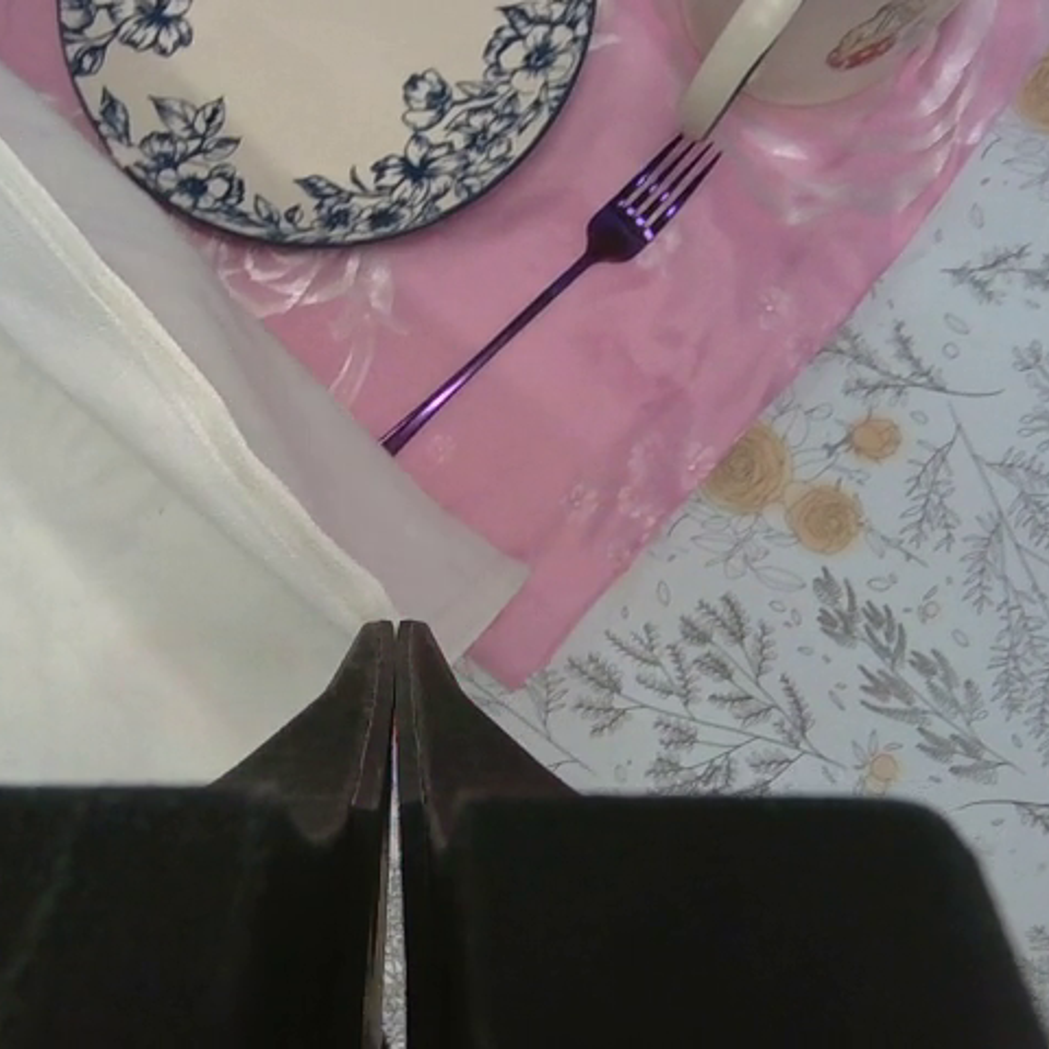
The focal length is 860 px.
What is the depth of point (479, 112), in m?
0.349
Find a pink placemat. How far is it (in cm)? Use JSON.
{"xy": [606, 414], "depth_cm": 34.9}
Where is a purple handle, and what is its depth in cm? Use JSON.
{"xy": [416, 420], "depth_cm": 35.4}
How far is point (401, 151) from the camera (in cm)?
35.1
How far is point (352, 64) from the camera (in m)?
0.354
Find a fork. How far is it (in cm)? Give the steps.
Location: (658, 191)
Opposite edges: (387, 450), (711, 144)
Apparent size = √((711 - 387)² + (450 - 144)²) = 446 px
Real size ≈ 17.9 cm
Distance from the camera = focal length × real size / apparent size = 860 × 17.9 / 446 = 34.5 cm
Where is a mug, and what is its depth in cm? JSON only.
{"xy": [794, 53], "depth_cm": 31.8}
